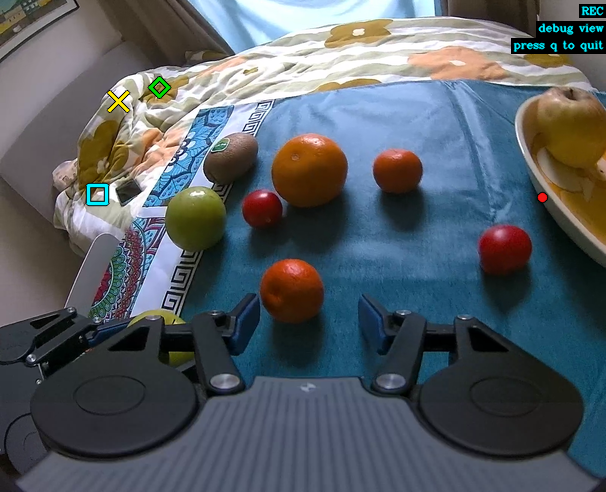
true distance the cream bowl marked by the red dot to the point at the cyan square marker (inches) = 42.4
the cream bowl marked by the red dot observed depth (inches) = 5.6
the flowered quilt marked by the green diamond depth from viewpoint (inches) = 42.7
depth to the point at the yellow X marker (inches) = 30.6
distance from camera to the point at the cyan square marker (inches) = 30.1
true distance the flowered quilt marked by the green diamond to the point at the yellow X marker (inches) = 14.9
